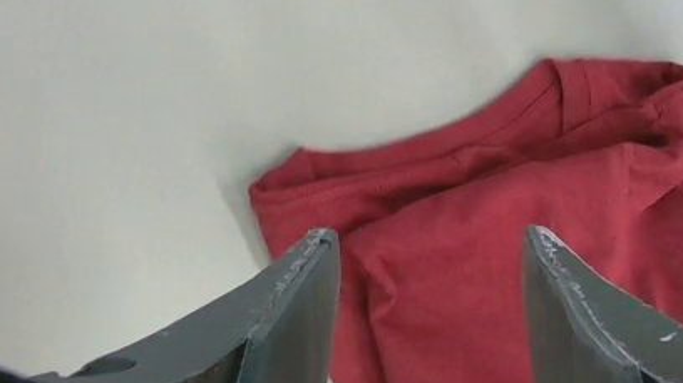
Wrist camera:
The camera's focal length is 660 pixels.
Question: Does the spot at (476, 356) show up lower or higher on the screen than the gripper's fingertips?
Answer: Lower.

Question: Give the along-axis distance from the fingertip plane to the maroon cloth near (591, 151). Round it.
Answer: 6 inches.

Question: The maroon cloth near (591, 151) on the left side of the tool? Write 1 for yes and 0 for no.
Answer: 0

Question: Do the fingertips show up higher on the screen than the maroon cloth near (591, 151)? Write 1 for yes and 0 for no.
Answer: 0.

